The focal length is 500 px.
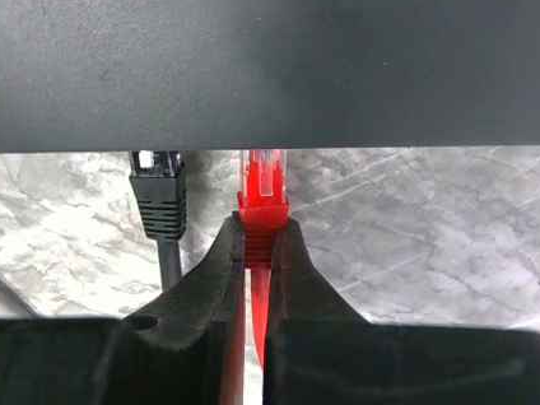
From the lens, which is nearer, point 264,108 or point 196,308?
point 196,308

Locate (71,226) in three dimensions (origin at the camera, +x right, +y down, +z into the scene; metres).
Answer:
(-0.064, 0.007, 0.164)

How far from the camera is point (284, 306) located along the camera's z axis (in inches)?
3.30

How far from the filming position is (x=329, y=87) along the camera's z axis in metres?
0.105

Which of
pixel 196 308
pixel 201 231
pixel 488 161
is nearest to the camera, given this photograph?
pixel 196 308

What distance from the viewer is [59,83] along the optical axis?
0.109 metres

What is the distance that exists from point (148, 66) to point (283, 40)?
2.9 centimetres

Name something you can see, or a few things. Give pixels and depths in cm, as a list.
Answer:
- red plug [261,185]: 13.4 cm
- black plug [158,190]: 13.4 cm
- black box [297,43]: 10.0 cm

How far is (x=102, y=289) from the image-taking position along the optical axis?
17.8 centimetres

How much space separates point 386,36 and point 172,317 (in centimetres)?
6.7

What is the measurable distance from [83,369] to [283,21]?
0.081 m

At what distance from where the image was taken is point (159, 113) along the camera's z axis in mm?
111

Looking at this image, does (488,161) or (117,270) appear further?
(117,270)

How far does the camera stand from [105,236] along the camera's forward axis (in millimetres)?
165

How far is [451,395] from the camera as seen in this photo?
1.25 inches

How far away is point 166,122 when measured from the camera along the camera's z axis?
4.43 inches

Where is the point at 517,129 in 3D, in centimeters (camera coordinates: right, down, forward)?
(5.5, -1.6, 10.8)

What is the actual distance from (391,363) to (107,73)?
0.093m
